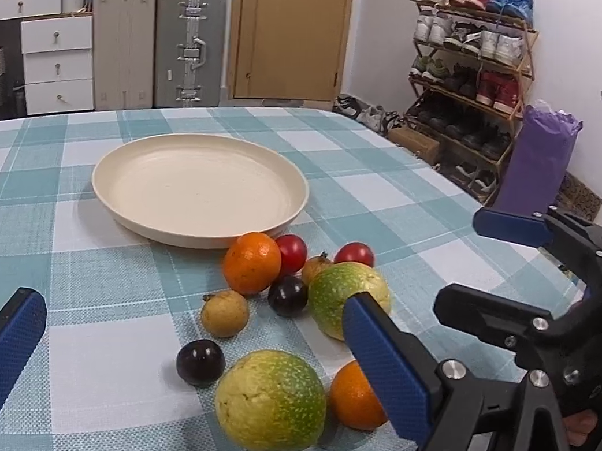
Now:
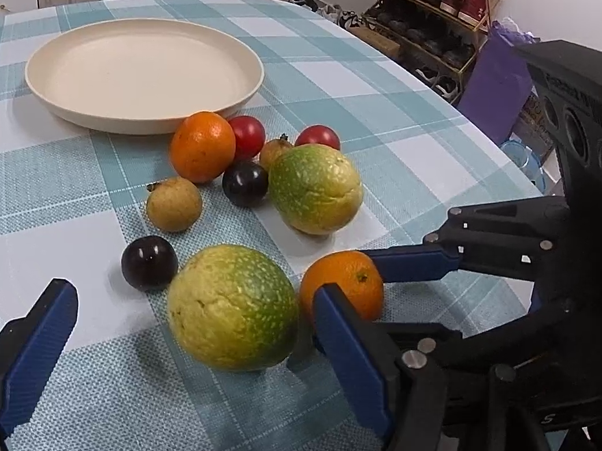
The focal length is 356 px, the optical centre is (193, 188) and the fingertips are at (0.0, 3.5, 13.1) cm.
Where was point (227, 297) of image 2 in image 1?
[268, 392]
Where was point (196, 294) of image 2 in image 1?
[242, 389]
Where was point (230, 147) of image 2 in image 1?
[276, 264]
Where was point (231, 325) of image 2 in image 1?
[270, 414]
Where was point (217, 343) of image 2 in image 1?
[256, 429]
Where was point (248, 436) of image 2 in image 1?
out of view
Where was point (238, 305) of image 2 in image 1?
[276, 399]
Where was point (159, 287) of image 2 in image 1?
[207, 383]
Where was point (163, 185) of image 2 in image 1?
[216, 296]
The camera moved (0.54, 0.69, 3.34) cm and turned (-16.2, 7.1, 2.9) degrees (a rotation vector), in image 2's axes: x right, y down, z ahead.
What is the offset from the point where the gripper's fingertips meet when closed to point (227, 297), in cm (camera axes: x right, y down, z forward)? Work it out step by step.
In image 1: (268, 392)
Lens distortion: too large to triangulate
Estimated depth ~ 12.7 cm
Right of the camera = (x - centre x) * depth / focal length = (227 - 193) * 12.7 / 356 = 1.2 cm
Down from the camera = (y - centre y) * depth / focal length = (297 - 188) * 12.7 / 356 = 3.9 cm
Offset = (right, down, depth) - fingertips = (1.2, 3.9, 12.7) - (0.0, 3.5, 13.1) = (1.2, 0.4, -0.4) cm
Between the fingers? yes
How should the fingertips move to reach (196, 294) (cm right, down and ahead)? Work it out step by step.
In image 1: (242, 389)
Lens distortion: too large to triangulate
Estimated depth ~ 13.1 cm
Right of the camera = (x - centre x) * depth / focal length = (196 - 193) * 13.1 / 356 = 0.1 cm
Down from the camera = (y - centre y) * depth / focal length = (294 - 188) * 13.1 / 356 = 3.9 cm
Offset = (right, down, depth) - fingertips = (0.1, 3.9, 13.1) - (0.0, 3.5, 13.1) = (0.1, 0.4, 0.0) cm
Between the fingers? yes
